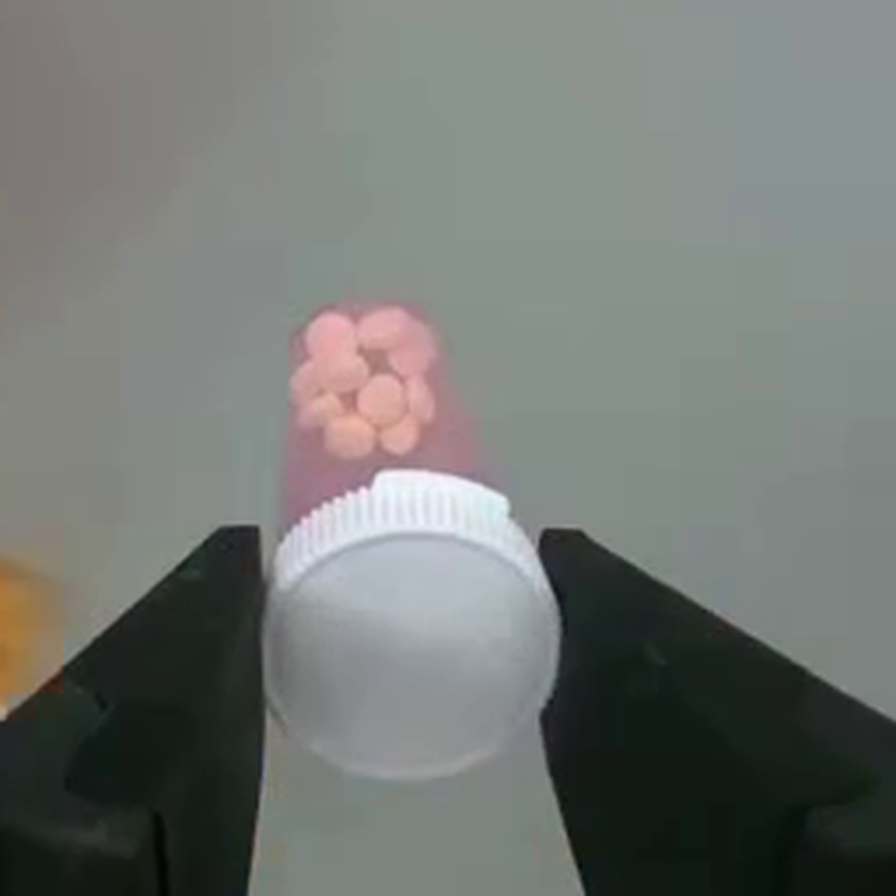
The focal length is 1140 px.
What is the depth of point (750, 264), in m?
0.26
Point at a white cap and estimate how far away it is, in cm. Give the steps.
Position in the image: (414, 610)
Edges: (413, 470), (413, 778)
Size in the image = 778 - 470 = 308 px
Real size ≈ 2.6 cm
Depth = focal length * real size / size in the image = 1140 * 2.6 / 308 = 9.6 cm
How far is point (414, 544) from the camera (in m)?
0.09
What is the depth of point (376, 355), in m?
0.13
